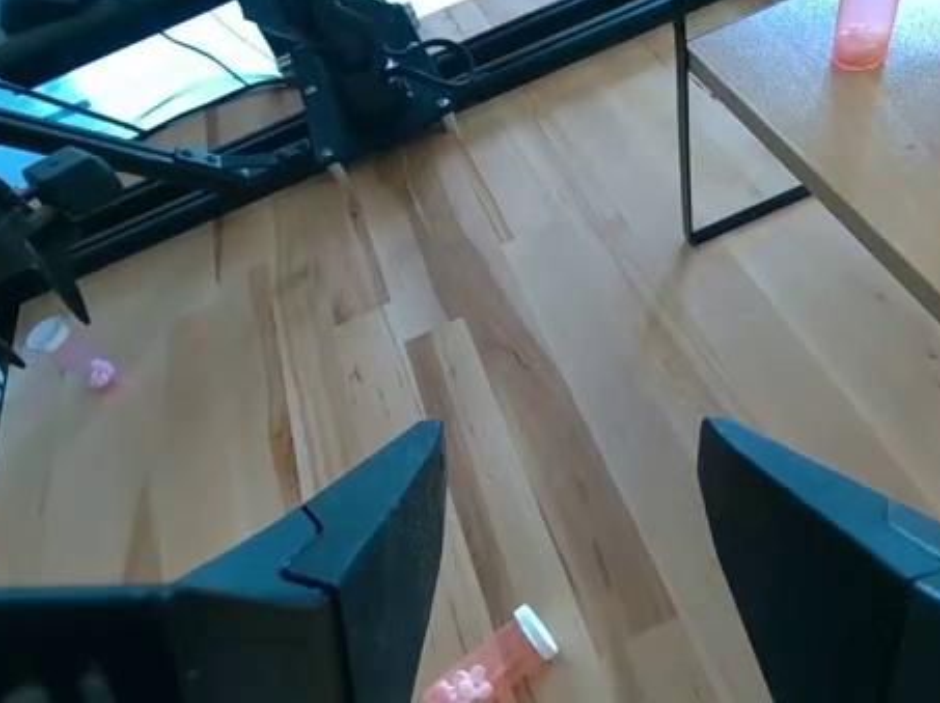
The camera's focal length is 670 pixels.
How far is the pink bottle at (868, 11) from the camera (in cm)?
27.5
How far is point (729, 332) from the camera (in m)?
0.405
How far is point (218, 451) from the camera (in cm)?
43.9
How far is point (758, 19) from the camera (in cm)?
33.0
